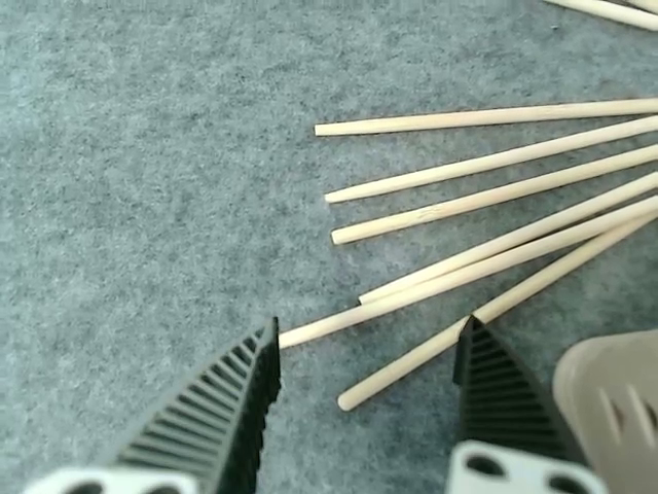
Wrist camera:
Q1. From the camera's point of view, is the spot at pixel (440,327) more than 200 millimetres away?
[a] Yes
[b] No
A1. [b] No

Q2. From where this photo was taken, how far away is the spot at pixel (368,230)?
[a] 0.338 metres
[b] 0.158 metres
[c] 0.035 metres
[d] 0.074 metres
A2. [b] 0.158 metres

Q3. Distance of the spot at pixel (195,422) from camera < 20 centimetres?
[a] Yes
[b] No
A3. [a] Yes

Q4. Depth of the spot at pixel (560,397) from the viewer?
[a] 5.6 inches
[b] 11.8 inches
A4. [a] 5.6 inches

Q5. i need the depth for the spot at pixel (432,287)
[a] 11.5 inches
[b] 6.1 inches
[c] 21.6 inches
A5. [b] 6.1 inches

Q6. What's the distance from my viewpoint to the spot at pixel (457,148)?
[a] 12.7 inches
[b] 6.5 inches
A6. [b] 6.5 inches

